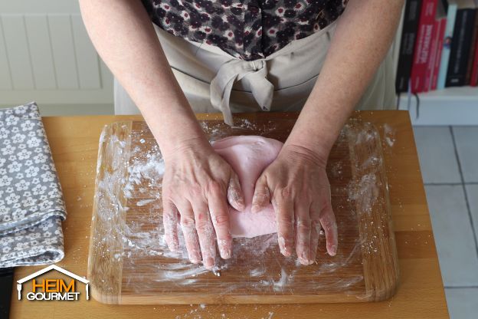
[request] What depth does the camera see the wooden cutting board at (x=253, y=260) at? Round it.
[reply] 4 ft
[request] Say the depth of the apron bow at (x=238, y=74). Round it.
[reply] 5 ft
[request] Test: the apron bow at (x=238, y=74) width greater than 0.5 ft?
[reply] nope
